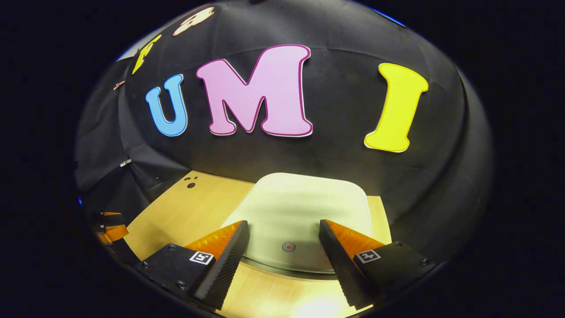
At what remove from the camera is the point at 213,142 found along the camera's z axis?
516 mm

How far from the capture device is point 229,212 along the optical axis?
20.91 inches

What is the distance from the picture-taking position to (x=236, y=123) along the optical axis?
42.3 cm

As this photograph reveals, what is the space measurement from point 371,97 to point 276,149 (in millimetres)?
343

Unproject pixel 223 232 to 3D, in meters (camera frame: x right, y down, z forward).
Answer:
(-0.057, 0.073, 0.111)

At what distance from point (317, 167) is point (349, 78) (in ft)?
1.108

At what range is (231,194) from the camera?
0.632m

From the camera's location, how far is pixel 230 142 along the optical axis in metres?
0.496

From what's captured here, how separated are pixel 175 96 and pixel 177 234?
0.618 metres

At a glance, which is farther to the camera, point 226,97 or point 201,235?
point 201,235

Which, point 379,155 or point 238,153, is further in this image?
point 238,153

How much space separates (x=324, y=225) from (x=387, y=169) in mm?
426

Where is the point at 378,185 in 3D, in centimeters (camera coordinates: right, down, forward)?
(38.1, 9.3, 47.7)

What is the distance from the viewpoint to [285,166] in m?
0.520

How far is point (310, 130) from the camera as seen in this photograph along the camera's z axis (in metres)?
0.382

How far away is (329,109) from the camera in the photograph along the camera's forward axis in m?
0.329

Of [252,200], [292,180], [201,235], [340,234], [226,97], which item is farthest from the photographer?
[201,235]

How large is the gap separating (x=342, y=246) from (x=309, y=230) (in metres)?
0.081

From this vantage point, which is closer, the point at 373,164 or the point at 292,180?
the point at 292,180

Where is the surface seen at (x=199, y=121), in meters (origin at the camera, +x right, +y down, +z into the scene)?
(-0.313, -0.186, 0.443)

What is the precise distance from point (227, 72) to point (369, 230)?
1.674ft

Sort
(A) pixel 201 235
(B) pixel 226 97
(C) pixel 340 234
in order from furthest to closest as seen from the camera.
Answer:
1. (A) pixel 201 235
2. (B) pixel 226 97
3. (C) pixel 340 234

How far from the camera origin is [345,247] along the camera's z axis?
8.6 cm
